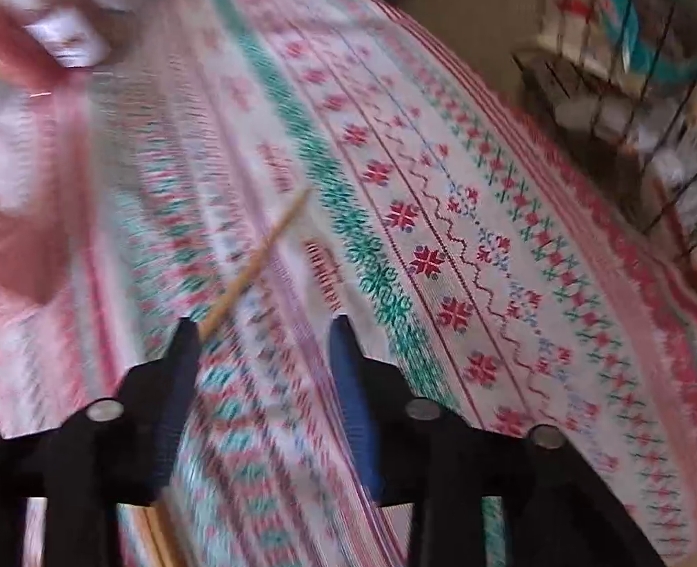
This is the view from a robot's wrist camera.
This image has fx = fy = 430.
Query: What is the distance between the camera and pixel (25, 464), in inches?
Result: 2.4 inches
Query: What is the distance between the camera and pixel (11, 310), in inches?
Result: 8.8 inches
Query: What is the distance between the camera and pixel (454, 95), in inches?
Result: 8.9 inches
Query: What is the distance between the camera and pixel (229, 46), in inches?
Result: 10.8 inches
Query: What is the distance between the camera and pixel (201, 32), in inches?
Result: 11.3 inches
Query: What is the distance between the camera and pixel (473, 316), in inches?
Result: 7.6 inches
